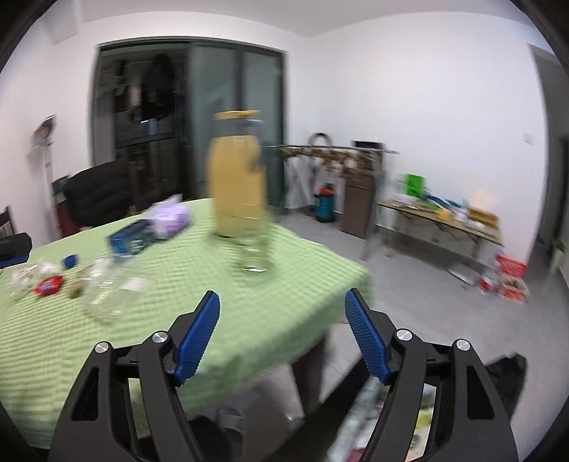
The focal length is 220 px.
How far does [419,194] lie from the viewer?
5.923ft

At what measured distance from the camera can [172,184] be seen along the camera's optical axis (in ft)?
11.12

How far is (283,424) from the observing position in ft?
2.10

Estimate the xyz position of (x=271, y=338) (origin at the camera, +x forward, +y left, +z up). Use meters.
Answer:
(0.256, 0.014, -0.129)

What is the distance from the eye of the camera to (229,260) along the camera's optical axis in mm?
421

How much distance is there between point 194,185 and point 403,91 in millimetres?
2424

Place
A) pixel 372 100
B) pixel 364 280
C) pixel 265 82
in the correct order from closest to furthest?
pixel 364 280
pixel 372 100
pixel 265 82

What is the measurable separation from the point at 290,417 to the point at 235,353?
758 mm

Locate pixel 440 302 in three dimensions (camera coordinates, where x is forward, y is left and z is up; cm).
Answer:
(122.7, -114.0, -48.0)

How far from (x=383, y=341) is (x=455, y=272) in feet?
6.75

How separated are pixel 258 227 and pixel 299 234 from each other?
6.772 feet

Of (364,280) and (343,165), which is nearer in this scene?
(364,280)

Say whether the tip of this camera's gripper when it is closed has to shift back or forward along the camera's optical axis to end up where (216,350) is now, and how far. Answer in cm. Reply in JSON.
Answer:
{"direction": "forward", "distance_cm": 9.6}

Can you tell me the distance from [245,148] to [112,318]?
17.23 inches

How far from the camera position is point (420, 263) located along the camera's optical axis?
1.72m

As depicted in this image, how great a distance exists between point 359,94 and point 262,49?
1320mm

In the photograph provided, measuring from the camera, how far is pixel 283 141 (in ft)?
8.70

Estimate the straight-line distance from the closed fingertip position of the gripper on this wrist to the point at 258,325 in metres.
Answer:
0.16

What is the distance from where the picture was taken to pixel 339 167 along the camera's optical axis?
6.443 feet

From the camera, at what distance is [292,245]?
1.601ft

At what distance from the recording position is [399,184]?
2.03 meters

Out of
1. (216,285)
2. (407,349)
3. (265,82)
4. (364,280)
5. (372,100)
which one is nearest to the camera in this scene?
(407,349)

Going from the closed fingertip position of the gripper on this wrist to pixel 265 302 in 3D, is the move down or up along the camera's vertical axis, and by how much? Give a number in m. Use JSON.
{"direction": "down", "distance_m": 0.061}

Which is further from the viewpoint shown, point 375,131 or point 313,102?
point 313,102

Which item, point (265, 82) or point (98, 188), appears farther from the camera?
point (265, 82)

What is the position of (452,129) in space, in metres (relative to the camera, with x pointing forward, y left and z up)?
(1.382, -1.563, 0.980)

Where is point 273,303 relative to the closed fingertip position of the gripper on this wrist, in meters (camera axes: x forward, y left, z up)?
(0.180, 0.015, -0.062)
